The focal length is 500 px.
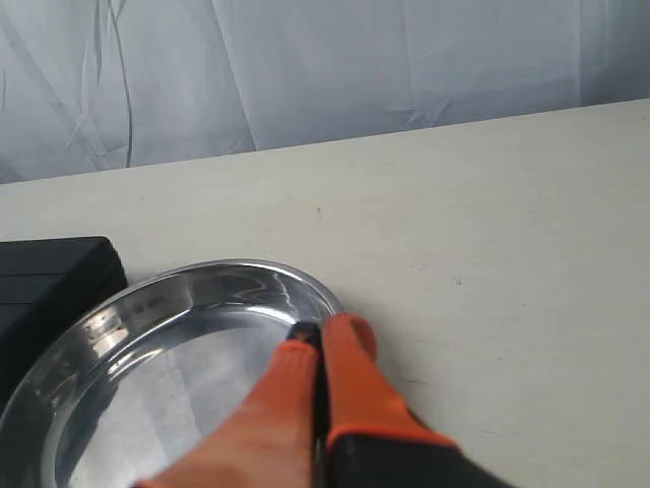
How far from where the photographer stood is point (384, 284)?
424 mm

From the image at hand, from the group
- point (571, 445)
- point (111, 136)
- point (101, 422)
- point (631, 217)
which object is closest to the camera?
point (571, 445)

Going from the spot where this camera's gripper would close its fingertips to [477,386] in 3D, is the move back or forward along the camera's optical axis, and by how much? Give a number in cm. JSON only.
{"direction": "forward", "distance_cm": 20.4}

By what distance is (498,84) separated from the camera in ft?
2.281

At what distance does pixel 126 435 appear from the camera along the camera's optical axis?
342 mm

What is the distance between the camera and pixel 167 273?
425mm

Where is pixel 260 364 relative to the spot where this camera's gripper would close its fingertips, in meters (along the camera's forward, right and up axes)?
(0.253, -0.047, -0.073)

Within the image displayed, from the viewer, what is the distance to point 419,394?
1.073 feet

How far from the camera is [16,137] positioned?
0.808m

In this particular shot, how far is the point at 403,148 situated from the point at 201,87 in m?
0.315

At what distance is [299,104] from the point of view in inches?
29.09

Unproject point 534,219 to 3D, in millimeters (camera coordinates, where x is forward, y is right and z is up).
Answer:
(465, 195, 4)

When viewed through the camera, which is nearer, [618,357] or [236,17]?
[618,357]

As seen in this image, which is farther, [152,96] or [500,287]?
[152,96]

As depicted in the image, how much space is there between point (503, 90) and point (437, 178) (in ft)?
0.748

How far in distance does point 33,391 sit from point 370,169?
40.7cm

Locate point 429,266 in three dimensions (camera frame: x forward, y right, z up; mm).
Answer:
(433, 91, -38)

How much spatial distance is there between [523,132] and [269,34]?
0.356 meters

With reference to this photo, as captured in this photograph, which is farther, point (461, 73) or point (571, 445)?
point (461, 73)

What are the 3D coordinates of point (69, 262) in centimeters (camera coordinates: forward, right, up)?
(42.2, -21.2, -3.3)

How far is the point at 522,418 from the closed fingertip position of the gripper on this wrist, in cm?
23.3

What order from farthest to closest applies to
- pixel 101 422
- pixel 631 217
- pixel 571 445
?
pixel 631 217 → pixel 101 422 → pixel 571 445

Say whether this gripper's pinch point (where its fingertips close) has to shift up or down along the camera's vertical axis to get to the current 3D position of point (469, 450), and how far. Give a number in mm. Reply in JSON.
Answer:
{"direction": "down", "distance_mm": 99}

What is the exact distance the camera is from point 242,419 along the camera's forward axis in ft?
0.246

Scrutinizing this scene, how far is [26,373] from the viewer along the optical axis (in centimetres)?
35.5

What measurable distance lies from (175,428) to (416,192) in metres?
0.333

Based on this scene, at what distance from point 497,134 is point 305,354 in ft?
1.930
